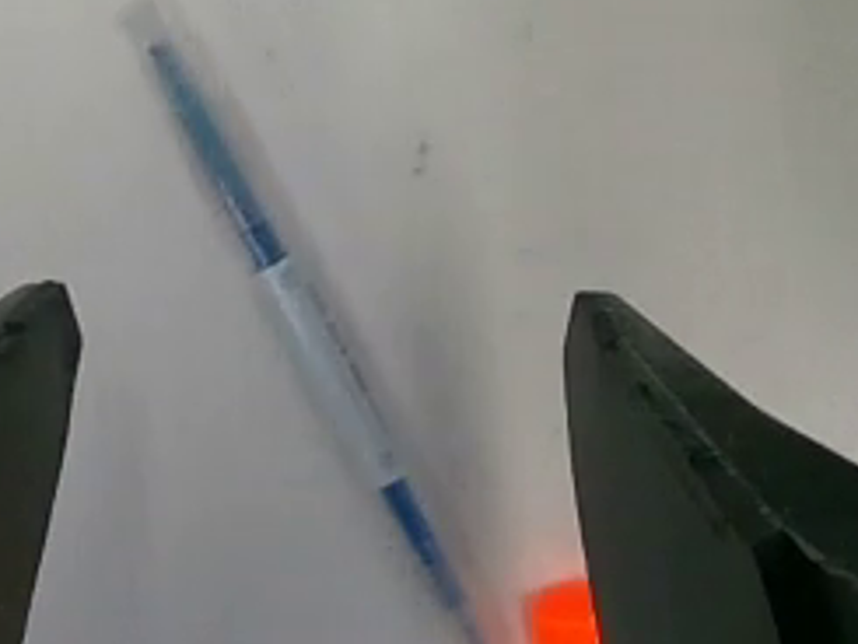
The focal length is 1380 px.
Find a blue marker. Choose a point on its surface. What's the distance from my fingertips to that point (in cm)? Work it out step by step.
Where the fingertips would meet: at (313, 321), depth: about 14.9 cm
Blue marker: at (316, 348), depth: about 26.0 cm
Ahead = object depth - fingertip depth = 26.0 - 14.9 = 11.1 cm
Right of the fingertips: about -0.4 cm
Down from the fingertips: about 1.9 cm
Distance = sqrt(ahead^2 + right^2 + down^2) = sqrt(11.1^2 + (-0.4)^2 + 1.9^2) = 11.3 cm
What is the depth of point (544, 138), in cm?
26.0
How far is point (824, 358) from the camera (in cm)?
27.3
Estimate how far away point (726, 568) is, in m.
0.081
